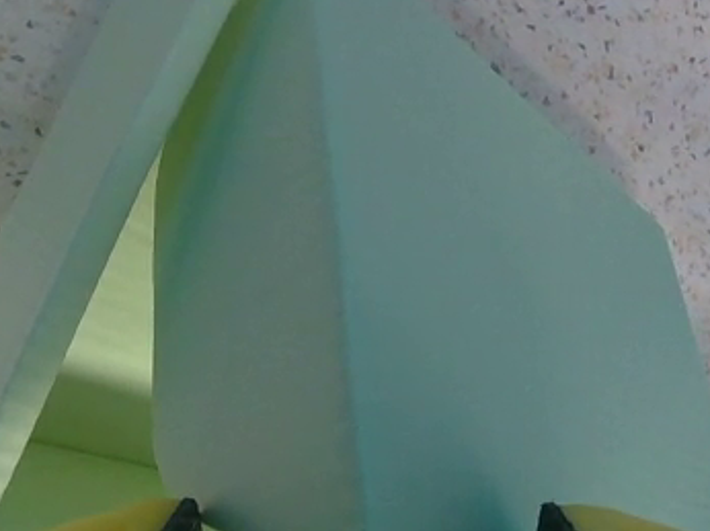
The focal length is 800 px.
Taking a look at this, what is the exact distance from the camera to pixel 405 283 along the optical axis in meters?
0.11

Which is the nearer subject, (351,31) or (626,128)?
(351,31)

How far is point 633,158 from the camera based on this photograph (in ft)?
0.85

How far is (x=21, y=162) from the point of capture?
0.18 m

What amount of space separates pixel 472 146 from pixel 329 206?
0.05m

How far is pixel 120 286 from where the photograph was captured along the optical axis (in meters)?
0.19

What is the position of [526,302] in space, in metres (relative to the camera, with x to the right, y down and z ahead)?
(0.030, 0.006, 0.141)

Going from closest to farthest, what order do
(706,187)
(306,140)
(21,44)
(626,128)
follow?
(306,140) < (21,44) < (626,128) < (706,187)

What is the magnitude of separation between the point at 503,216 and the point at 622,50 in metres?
0.13

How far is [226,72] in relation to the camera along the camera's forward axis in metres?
0.13

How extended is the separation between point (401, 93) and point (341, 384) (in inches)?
2.20

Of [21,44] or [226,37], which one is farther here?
[21,44]

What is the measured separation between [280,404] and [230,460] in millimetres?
11

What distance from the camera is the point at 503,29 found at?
23.0 centimetres

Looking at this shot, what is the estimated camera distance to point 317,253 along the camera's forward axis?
4.17 inches

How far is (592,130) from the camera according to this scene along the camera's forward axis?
25.0cm

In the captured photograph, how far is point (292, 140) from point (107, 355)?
0.324 ft

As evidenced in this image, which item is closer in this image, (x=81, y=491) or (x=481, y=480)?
(x=481, y=480)

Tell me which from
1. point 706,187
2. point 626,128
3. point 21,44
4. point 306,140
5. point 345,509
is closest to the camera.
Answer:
point 345,509

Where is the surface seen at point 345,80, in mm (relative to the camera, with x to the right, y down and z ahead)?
(-1, -28, 120)

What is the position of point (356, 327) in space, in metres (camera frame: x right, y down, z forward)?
(0.000, 0.008, 0.101)

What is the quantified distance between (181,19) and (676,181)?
20.1 centimetres

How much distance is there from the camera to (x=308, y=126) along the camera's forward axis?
114 millimetres
